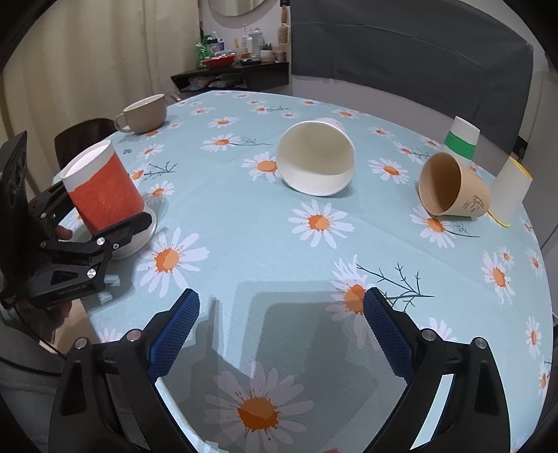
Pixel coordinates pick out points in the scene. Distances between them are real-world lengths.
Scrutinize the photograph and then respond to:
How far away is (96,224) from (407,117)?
3.471 feet

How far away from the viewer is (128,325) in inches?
4.64

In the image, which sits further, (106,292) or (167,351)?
(106,292)

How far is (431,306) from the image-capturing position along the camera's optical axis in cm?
12.7

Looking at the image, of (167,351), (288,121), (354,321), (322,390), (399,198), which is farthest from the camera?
(288,121)

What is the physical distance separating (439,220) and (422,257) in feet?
0.23

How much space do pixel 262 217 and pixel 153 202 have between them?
125mm

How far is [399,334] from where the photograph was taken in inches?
2.72

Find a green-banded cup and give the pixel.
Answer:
[460,138]

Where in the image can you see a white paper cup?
(316, 160)

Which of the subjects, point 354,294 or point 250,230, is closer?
point 354,294

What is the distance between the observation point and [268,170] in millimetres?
240

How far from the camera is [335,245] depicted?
16.9 cm

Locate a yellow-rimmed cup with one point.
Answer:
(511, 192)

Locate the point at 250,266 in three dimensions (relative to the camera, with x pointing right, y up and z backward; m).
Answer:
(-0.021, -0.025, -0.156)

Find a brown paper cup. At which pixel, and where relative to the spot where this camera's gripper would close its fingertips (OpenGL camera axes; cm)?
[453, 188], offset (22.1, 9.1, -7.0)

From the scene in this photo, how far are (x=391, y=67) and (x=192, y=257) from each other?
100.3 centimetres

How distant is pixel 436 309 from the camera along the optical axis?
0.412ft

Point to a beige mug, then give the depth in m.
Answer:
[145, 113], 0.326 m

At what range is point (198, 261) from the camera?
0.518 ft

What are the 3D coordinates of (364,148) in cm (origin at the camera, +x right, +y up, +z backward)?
(12.9, 12.5, -28.7)

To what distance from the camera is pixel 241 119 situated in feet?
1.19
